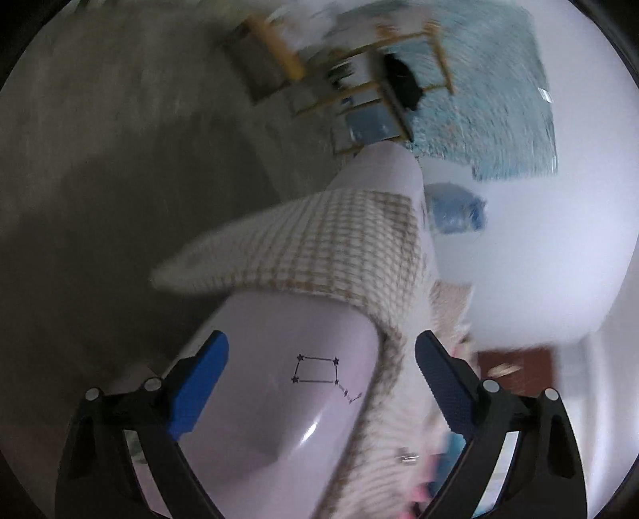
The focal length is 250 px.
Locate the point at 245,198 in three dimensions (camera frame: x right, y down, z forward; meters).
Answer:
(-0.219, -0.210, 0.687)

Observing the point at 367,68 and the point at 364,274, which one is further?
the point at 367,68

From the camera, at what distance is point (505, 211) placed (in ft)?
4.787

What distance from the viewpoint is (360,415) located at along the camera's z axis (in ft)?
0.574

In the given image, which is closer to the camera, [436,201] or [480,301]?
[436,201]

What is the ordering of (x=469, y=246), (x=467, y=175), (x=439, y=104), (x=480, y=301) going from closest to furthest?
(x=439, y=104)
(x=467, y=175)
(x=469, y=246)
(x=480, y=301)

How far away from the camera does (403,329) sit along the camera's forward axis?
223mm

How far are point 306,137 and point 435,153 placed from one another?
99.3 cm

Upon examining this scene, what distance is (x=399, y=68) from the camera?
704mm

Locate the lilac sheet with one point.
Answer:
[279, 399]

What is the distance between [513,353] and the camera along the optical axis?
2317 millimetres

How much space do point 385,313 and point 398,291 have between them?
3.3 centimetres

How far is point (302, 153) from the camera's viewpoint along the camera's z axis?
93.5cm

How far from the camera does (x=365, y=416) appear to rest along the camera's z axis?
7.12 inches

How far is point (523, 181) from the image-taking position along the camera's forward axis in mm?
1244

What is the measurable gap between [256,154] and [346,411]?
776mm

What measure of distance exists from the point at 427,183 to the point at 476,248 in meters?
0.706

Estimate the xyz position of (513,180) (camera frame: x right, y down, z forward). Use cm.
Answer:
(139.3, -64.2, 127.7)
